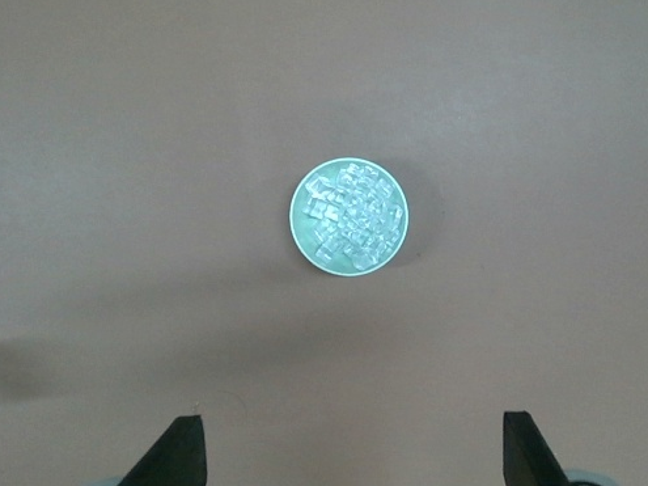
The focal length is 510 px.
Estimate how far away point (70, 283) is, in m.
0.634
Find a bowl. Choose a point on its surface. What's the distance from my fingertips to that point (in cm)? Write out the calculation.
Where the fingertips would meet: pixel (354, 422), depth ~ 16.4 cm
Bowl: pixel (350, 216), depth ~ 59.5 cm
Forward = object depth - fingertip depth = 59.5 - 16.4 = 43.1 cm
Right of the fingertips ~ -3.3 cm
Down from the fingertips ~ -8.4 cm
Straight-line distance = sqrt(forward**2 + right**2 + down**2) = sqrt(43.1**2 + (-3.3)**2 + (-8.4)**2) = 44.0 cm
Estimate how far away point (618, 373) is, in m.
0.656
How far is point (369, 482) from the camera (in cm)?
67.2
